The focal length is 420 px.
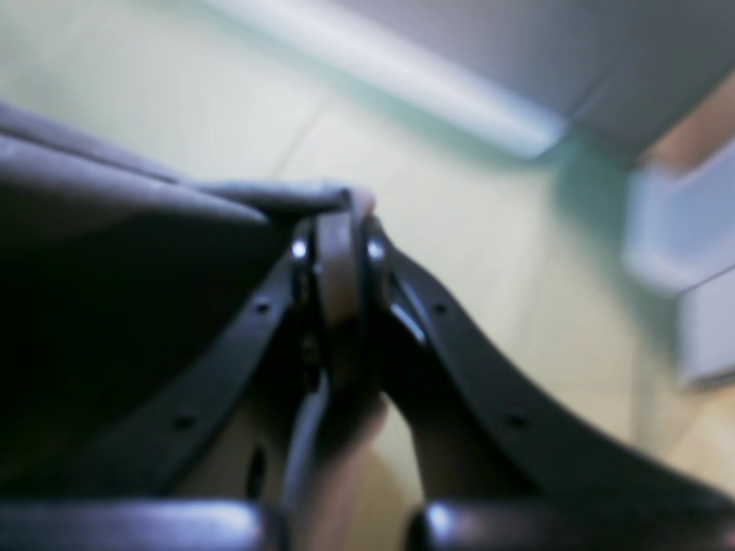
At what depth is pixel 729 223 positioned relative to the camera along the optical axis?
39.6 cm

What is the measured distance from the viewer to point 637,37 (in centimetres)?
38.1

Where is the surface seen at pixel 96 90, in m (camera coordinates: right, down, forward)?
(-0.259, -0.176, 0.390)

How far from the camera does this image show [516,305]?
1.298ft

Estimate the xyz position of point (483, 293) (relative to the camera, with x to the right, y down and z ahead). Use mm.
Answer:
(107, 17, 394)

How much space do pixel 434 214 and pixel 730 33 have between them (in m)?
0.284

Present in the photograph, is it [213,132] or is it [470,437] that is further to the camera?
[213,132]

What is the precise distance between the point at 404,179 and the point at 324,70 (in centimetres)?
17.5

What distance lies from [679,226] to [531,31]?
25.6 cm

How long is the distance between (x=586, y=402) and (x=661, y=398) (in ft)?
0.255

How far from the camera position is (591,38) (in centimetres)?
39.3

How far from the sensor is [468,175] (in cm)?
46.3

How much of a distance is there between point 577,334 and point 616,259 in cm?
11.4

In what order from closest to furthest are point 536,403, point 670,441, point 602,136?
point 536,403, point 670,441, point 602,136

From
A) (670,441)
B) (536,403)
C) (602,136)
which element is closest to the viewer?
(536,403)

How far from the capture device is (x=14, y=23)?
15.84 inches

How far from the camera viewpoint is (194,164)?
38.1 cm

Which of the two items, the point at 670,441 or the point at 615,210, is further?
the point at 615,210

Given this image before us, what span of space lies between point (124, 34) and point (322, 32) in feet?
0.696

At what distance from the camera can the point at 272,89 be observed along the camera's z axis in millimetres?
454

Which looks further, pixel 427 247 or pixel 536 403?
pixel 427 247

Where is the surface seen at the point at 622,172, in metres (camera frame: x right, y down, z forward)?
(0.312, -0.127, 0.524)

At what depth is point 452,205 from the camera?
0.437 meters
